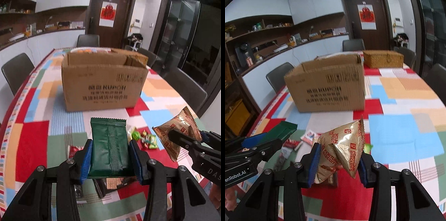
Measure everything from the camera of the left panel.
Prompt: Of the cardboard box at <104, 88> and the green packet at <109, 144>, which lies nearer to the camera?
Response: The green packet.

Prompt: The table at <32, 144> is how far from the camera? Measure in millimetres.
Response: About 208mm.

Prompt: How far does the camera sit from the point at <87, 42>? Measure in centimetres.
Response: About 144.1cm.

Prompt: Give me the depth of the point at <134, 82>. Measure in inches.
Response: About 10.9in.

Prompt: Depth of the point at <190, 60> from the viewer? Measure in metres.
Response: About 1.208m.

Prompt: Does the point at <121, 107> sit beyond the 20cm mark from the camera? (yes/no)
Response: Yes.

